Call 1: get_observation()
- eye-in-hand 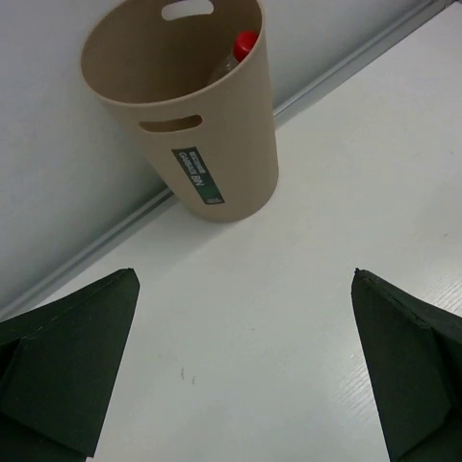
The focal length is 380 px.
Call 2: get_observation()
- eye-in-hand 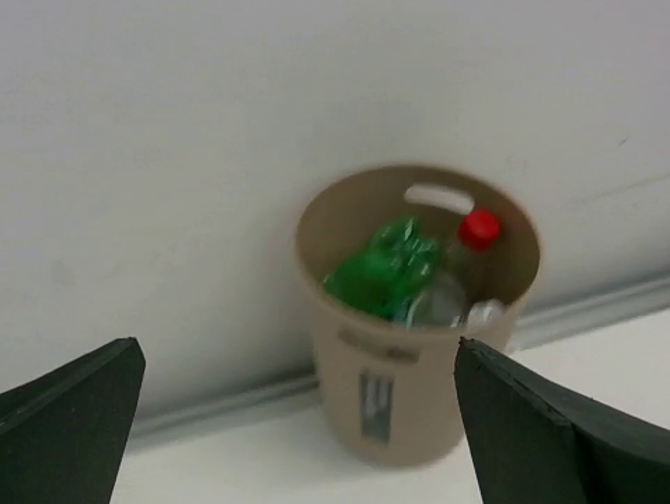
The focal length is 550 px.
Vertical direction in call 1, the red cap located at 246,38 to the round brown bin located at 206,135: down.
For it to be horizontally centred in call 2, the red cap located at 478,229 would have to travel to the left.
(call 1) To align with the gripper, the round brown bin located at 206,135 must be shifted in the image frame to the right.
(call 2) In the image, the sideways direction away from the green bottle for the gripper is left.
